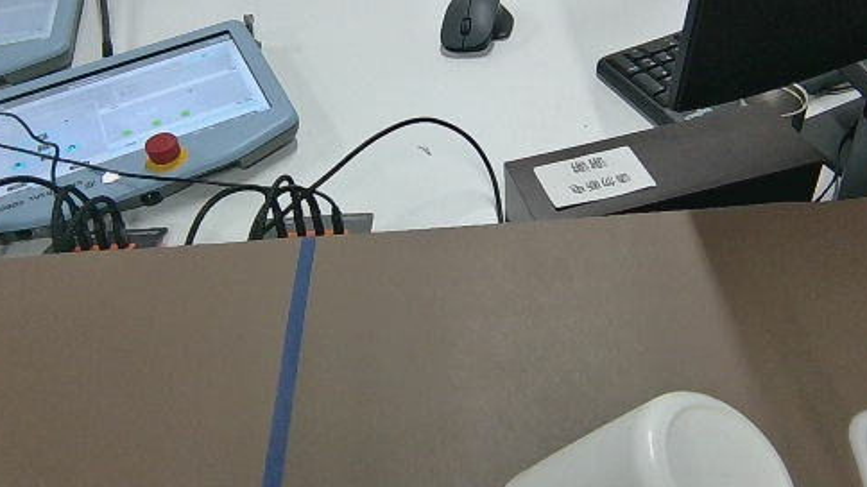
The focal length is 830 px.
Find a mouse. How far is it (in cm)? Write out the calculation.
Location: (475, 17)
Edges: (443, 20), (513, 20)
Apparent size = 513 - 443 = 70 px
Actual size: about 7.8 cm
Distance = focal length * actual size / apparent size = 830 * 7.8 / 70 = 92.5 cm
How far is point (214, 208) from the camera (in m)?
0.726
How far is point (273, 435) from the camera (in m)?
0.440
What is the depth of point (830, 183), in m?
0.674
